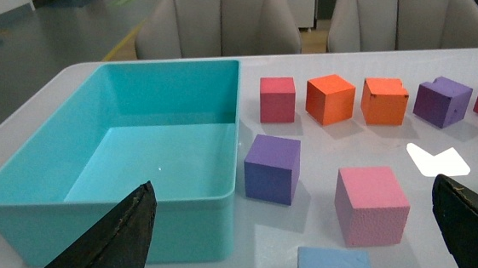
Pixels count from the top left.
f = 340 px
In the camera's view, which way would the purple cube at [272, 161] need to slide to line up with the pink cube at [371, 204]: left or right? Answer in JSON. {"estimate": "right"}
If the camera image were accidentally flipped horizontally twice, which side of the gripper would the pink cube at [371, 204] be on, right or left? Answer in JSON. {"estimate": "right"}
